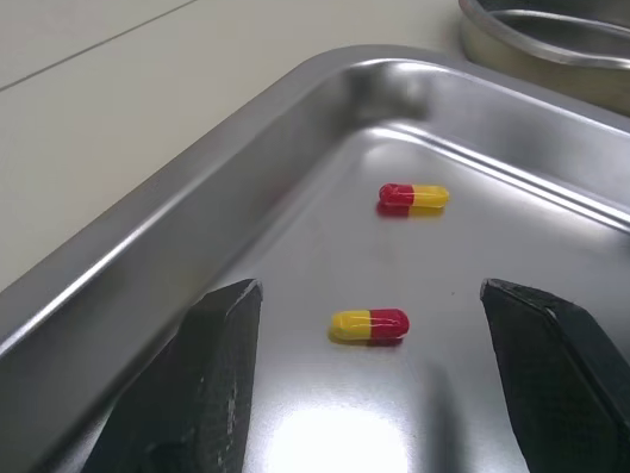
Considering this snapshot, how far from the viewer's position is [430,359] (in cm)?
11.8

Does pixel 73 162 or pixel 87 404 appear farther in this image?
pixel 73 162

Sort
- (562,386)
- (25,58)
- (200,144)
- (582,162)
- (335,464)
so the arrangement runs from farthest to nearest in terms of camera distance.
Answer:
1. (25,58)
2. (582,162)
3. (200,144)
4. (335,464)
5. (562,386)

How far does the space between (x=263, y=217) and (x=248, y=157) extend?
0.75 inches

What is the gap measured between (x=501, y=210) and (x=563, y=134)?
0.112ft

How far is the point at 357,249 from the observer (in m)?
0.142

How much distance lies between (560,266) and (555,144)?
0.045 m

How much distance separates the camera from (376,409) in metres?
0.109

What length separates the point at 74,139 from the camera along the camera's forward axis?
16.7cm

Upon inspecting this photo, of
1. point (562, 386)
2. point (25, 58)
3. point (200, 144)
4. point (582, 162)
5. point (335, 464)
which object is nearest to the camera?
point (562, 386)

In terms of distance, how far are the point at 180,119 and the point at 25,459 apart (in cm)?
12.3

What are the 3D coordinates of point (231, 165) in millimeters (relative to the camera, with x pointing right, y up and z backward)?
(-22, 19, -129)

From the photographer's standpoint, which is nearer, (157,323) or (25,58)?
(157,323)

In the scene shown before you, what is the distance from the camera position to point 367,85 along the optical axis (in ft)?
0.562

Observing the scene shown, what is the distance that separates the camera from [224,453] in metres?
0.070

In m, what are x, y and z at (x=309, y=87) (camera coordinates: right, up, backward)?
(-0.002, 0.048, -0.153)

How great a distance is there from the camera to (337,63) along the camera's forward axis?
0.164 metres

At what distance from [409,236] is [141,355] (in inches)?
3.30

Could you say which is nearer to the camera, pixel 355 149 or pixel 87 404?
pixel 87 404

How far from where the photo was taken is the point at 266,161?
5.52 inches

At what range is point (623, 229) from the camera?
15.6 cm

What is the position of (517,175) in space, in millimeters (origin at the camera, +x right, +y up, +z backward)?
(74, 22, -168)

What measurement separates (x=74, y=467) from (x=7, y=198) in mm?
90
